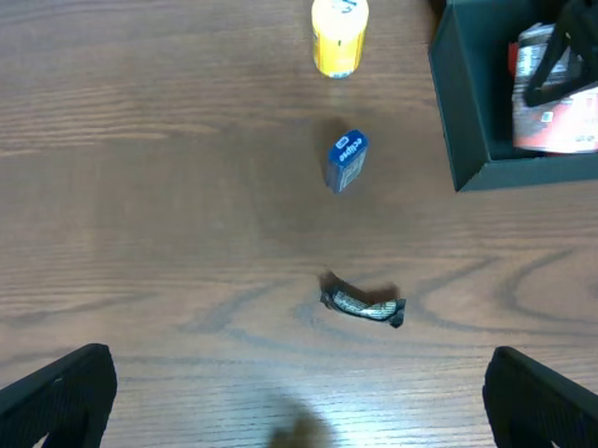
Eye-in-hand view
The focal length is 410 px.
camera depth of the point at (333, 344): 405 millimeters.
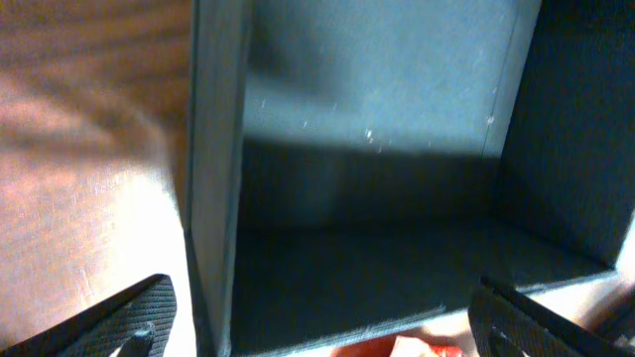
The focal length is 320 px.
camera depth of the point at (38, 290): 128 millimeters.
